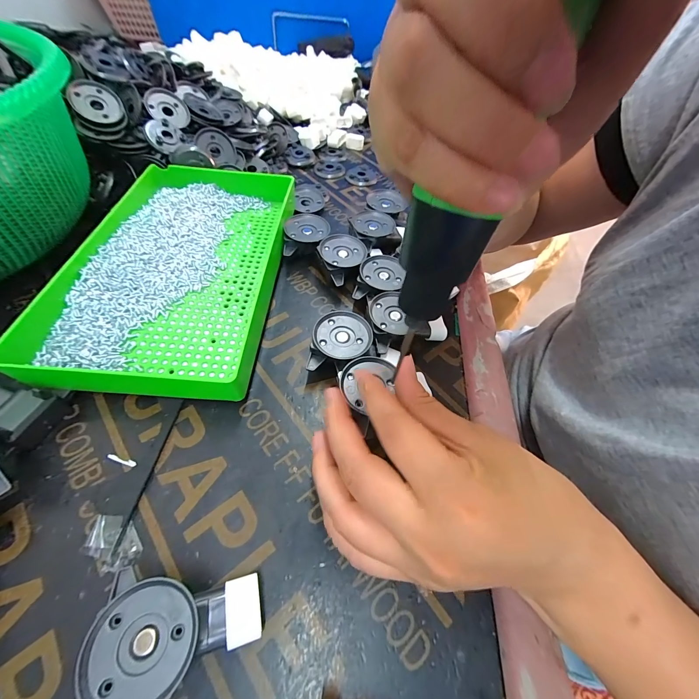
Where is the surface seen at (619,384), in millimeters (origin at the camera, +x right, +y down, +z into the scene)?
(171, 22, 192)

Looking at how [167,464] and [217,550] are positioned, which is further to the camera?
[167,464]

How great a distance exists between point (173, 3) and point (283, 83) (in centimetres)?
35.3

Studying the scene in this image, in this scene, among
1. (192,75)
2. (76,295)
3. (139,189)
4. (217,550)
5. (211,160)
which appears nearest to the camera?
(217,550)

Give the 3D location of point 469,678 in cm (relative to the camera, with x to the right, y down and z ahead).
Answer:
(5.8, 15.8, 14.6)

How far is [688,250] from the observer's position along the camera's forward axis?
16.2cm

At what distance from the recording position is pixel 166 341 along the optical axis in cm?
22.6

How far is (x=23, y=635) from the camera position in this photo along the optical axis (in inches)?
5.64

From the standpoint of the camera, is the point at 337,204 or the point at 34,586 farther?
the point at 337,204

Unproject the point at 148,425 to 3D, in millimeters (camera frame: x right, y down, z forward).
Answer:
(-134, 51, 202)

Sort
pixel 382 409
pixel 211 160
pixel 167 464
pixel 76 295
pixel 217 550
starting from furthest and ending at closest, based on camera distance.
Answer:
pixel 211 160
pixel 76 295
pixel 167 464
pixel 217 550
pixel 382 409

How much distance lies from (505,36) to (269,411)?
0.207 meters

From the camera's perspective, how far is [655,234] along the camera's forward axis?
0.175 metres

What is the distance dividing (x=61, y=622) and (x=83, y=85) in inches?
17.32

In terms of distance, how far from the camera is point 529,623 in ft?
0.496

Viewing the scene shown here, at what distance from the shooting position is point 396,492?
0.128m

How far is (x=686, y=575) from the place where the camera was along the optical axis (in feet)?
0.506

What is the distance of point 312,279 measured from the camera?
291 millimetres

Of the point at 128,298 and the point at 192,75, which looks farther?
the point at 192,75

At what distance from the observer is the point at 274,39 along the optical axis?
0.640 m

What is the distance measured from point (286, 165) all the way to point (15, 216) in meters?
0.283

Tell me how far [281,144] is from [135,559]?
46.4 centimetres

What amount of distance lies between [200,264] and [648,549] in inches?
14.43
